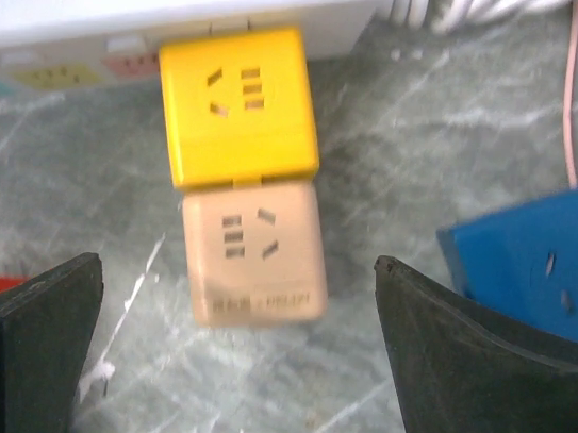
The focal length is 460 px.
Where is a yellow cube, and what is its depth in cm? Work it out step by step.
Position in the image: (234, 78)
Endpoints: (232, 35), (246, 183)
Apparent size = √((246 − 232)² + (183 − 35)²) = 149 px
True size ≈ 5.9 cm
Depth = focal length × true size / apparent size = 460 × 5.9 / 149 = 18.2 cm
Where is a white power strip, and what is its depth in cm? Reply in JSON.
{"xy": [2, 30], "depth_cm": 16.6}
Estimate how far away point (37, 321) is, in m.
0.105
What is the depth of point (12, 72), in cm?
19.5
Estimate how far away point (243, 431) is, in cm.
24.7
